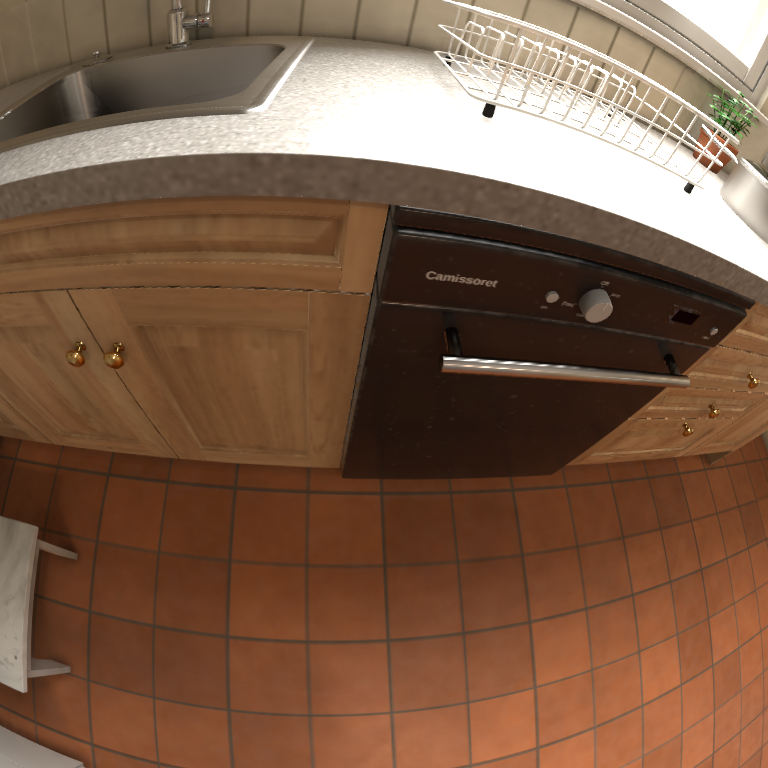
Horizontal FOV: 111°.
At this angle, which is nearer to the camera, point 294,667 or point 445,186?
point 445,186

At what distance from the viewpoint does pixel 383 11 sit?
0.532 m

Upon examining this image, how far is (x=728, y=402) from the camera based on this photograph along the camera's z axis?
76.7 centimetres

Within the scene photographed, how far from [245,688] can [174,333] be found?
0.841 meters

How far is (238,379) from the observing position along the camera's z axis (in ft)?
1.902

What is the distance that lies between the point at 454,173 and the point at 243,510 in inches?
37.52

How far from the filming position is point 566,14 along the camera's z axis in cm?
50.2

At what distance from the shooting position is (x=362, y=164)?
0.265 m

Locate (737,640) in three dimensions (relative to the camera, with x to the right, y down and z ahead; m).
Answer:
(1.399, 1.015, 0.873)

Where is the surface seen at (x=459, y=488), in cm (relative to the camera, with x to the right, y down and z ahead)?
(21.7, 30.1, 109.9)

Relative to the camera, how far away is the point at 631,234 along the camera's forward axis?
0.315 m

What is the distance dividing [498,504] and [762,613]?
57.52 inches

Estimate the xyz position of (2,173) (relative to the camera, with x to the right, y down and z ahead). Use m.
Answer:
(-0.375, -0.207, 0.217)

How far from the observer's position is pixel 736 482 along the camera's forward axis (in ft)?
4.163

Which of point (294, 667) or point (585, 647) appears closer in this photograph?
point (294, 667)

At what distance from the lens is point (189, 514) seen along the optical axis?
36.59 inches

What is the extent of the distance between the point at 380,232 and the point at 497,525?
0.940 metres

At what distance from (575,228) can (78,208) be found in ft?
1.609

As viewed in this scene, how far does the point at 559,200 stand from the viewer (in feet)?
0.953

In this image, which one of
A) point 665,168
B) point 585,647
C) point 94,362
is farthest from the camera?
point 585,647

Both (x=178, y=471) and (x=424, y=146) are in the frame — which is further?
(x=178, y=471)

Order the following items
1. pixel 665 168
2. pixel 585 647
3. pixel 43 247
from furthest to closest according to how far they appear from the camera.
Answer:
pixel 585 647 > pixel 665 168 > pixel 43 247

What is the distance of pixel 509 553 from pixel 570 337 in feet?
2.468
